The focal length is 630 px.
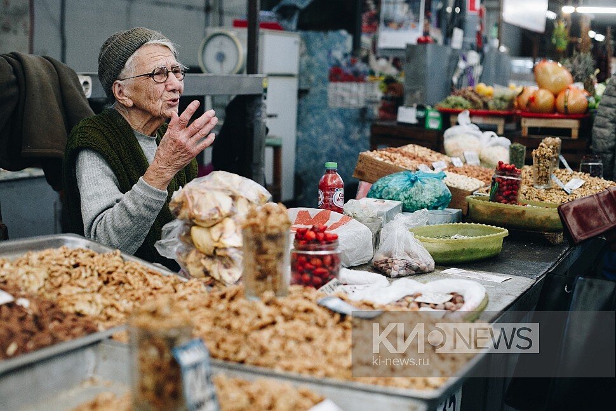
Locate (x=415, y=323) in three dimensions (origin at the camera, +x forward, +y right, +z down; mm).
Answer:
(1521, 259, 283)

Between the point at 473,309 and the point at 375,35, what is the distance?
6690 millimetres

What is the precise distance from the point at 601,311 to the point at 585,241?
346 mm

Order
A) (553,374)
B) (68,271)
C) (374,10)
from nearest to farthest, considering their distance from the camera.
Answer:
1. (68,271)
2. (553,374)
3. (374,10)

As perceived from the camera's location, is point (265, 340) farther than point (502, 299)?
No

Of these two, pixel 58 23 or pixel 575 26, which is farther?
pixel 575 26

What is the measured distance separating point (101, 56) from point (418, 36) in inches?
224

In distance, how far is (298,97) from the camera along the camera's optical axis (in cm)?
829

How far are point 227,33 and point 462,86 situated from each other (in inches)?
106

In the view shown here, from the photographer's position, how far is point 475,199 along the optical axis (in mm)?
3207

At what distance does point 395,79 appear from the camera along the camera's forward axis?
744cm

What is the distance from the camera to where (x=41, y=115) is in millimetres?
2961

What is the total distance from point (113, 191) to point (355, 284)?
0.97 meters

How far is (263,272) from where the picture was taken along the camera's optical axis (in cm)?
153

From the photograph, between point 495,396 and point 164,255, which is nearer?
point 164,255

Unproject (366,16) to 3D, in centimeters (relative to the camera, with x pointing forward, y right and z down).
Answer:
(799, 74, -239)

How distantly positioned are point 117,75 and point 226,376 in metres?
1.67

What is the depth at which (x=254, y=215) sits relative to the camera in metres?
1.57

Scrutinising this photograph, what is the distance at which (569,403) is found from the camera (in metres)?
2.15

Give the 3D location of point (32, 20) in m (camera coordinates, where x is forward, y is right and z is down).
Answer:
(5.52, -2.41, -1.62)

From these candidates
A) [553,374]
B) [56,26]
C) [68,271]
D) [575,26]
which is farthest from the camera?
[575,26]

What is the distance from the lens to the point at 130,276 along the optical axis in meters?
1.76

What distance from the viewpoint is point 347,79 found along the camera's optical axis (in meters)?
7.99
